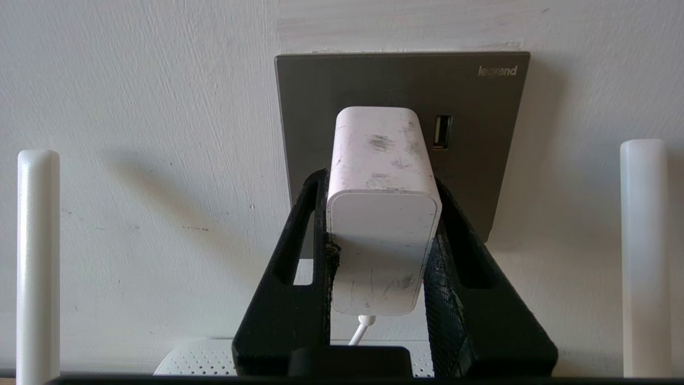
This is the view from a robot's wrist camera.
Operator: Would rotating the camera to the left push the wall socket further from the centre of view?
Robot: Yes.
Operator: If only the left half of the picture were blacked out, would the wall socket be mostly blacked out too?
Robot: No.
